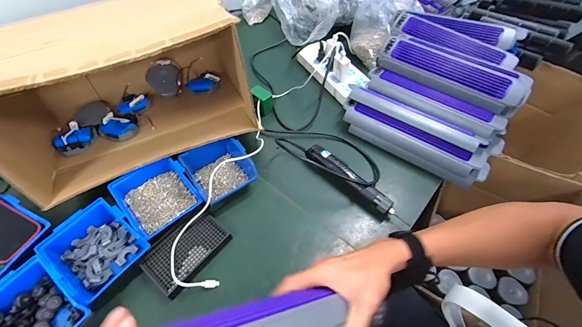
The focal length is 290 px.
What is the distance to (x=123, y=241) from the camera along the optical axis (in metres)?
0.51

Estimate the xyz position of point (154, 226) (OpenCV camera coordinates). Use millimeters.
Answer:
(-245, 113, 519)

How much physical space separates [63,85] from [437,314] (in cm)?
95.0

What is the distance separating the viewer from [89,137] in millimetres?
617

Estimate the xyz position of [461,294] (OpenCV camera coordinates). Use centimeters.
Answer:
(33.7, 25.8, 57.1)

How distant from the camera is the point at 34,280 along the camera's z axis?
0.46 meters

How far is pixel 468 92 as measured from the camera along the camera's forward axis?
632 mm

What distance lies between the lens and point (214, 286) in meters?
0.47

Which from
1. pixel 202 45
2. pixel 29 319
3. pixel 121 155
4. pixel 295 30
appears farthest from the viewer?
pixel 295 30

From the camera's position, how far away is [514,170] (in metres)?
0.92

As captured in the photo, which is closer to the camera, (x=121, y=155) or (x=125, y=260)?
(x=125, y=260)

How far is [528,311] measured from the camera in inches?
35.22

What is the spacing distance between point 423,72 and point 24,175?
0.80 meters

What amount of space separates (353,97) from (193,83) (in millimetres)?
398

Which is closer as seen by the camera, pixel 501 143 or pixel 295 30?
pixel 501 143

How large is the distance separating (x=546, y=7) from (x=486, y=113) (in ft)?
1.96

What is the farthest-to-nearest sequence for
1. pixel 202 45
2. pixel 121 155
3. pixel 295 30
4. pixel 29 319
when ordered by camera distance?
pixel 295 30 → pixel 202 45 → pixel 121 155 → pixel 29 319

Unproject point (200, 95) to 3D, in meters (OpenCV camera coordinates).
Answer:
(-0.229, -0.171, 0.731)

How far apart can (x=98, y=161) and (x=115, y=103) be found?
0.20m

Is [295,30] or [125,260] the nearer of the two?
[125,260]

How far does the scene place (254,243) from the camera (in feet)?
1.67

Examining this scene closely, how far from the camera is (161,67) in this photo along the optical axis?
70.2 cm

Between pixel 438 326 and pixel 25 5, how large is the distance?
1.25m
